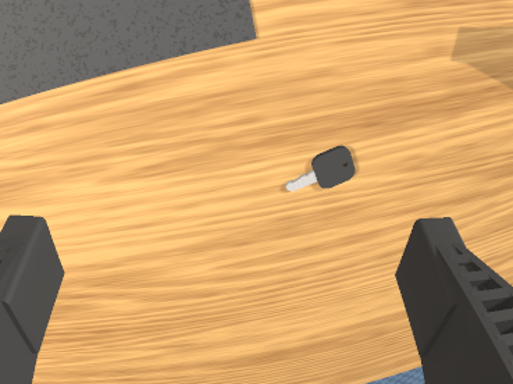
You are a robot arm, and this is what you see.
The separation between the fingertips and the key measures 8.0in.
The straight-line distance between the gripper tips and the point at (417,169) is 9.7in.
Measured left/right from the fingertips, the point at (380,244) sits 4.6in right.
